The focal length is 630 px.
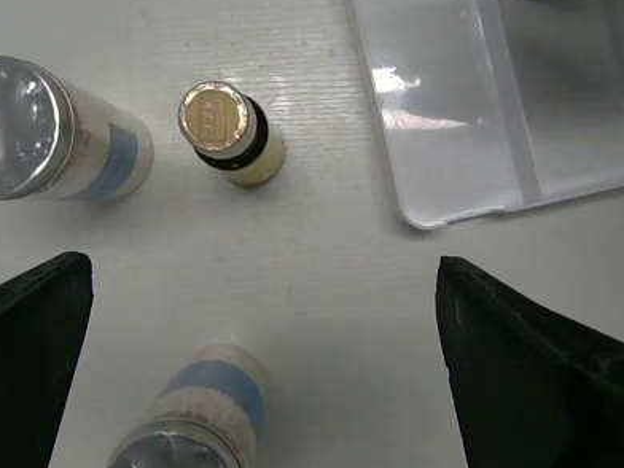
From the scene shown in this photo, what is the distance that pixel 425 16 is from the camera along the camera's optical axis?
15.05 inches

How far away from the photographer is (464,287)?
0.127 m

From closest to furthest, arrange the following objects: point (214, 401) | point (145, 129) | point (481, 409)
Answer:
point (481, 409)
point (214, 401)
point (145, 129)

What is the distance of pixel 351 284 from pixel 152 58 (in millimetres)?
189

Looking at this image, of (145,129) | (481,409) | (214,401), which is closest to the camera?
(481,409)

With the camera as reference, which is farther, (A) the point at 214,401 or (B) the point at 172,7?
(B) the point at 172,7

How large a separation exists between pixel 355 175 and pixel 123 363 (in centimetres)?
18.8

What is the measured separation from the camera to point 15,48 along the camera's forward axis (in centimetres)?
38.4

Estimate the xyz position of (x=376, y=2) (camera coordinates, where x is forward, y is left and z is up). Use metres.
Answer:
(0.382, -0.040, 0.144)

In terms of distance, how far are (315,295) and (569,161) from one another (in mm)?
176

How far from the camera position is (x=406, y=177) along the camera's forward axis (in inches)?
15.27

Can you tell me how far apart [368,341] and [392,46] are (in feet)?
0.601

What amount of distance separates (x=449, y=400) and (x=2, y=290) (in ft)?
1.082

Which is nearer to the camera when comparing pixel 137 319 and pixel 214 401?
pixel 214 401

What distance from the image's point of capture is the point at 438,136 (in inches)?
15.22

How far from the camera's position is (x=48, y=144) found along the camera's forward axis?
0.241 meters

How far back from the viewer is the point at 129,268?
1.285 ft

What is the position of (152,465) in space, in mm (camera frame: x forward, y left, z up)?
(247, 63, -91)

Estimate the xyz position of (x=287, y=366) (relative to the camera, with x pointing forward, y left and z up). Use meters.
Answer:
(0.395, 0.016, -0.083)

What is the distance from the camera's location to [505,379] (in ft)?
0.342

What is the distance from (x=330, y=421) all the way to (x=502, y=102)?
8.81 inches

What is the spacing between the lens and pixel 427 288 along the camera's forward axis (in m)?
0.394

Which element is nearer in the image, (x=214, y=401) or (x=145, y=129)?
(x=214, y=401)
